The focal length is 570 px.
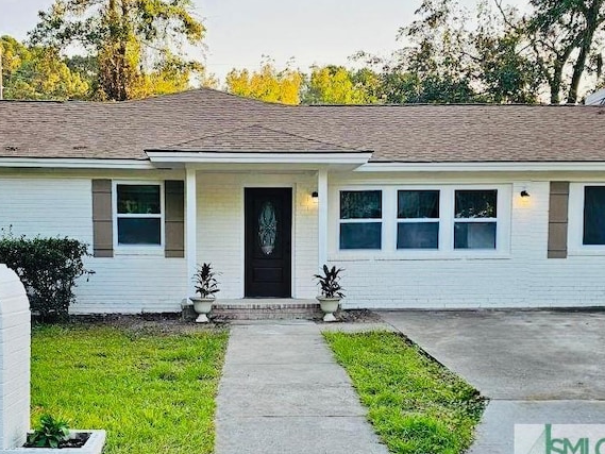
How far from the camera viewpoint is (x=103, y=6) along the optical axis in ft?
78.1

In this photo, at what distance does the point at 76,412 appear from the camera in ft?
15.5

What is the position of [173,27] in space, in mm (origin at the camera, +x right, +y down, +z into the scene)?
(-5611, -8720, 24702)

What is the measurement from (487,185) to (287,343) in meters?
5.22

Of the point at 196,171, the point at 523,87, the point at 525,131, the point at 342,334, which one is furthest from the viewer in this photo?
the point at 523,87

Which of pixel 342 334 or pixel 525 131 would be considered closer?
pixel 342 334

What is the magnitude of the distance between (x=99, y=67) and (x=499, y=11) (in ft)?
54.6

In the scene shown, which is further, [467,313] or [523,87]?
[523,87]

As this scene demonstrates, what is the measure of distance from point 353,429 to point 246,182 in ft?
21.4

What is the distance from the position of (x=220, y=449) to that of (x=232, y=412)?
2.56 ft

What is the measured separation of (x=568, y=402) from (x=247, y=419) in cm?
285

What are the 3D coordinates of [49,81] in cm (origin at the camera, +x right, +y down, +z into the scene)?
(-1230, -708, 2762)

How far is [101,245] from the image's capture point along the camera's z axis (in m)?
10.00

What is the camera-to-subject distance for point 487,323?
29.6 feet

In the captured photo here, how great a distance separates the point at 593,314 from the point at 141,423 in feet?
27.7

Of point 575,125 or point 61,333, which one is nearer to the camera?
point 61,333

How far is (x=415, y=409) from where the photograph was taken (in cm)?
488

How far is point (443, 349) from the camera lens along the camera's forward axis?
283 inches

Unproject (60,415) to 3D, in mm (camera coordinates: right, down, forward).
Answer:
(-1992, 1546, 4674)

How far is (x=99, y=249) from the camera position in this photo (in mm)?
9999

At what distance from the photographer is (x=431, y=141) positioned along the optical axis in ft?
36.5

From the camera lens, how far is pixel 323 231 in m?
9.61

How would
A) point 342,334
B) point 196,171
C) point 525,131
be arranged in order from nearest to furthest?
point 342,334 → point 196,171 → point 525,131
